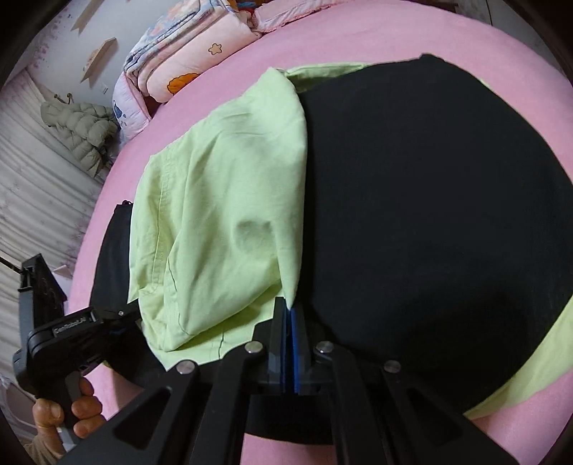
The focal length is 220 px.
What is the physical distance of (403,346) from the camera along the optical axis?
0.284 ft

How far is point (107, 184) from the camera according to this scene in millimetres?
768

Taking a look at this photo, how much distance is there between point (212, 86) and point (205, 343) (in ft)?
2.255

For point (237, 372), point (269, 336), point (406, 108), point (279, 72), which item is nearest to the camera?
point (237, 372)

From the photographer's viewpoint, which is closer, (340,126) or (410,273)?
(410,273)

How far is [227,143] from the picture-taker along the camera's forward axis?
0.150 meters

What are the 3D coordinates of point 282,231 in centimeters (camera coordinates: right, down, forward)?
(-0.3, -0.8, 11.7)

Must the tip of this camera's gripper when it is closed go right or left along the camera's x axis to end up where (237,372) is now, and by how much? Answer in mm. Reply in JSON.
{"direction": "left", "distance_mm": 18}

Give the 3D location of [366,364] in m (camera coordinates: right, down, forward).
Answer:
(0.029, 0.044, 0.070)

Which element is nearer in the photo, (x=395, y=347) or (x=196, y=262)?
(x=395, y=347)

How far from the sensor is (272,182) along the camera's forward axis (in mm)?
126

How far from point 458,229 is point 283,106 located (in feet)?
0.509

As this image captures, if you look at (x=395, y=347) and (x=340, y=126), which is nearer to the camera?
(x=395, y=347)

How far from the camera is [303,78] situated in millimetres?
175

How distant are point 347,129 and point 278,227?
0.303 ft

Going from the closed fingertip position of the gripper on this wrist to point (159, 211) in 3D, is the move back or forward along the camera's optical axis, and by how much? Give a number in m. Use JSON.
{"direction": "forward", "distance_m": 0.058}

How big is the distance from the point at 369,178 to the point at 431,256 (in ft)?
0.193

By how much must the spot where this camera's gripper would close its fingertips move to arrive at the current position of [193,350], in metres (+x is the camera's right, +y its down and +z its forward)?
(-0.071, 0.040, 0.008)

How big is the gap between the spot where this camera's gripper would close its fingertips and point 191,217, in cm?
8.9

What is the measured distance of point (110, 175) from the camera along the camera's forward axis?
0.830 metres

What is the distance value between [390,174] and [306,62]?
1.107 ft

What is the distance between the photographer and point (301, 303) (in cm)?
11.3

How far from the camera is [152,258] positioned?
18.0 centimetres

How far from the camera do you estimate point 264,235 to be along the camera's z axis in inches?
4.92

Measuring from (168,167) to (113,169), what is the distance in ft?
3.571

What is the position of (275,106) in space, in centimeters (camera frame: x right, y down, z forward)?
(-1.2, -12.0, 15.8)

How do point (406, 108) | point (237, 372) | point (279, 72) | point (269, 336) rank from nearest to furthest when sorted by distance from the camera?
1. point (237, 372)
2. point (269, 336)
3. point (406, 108)
4. point (279, 72)
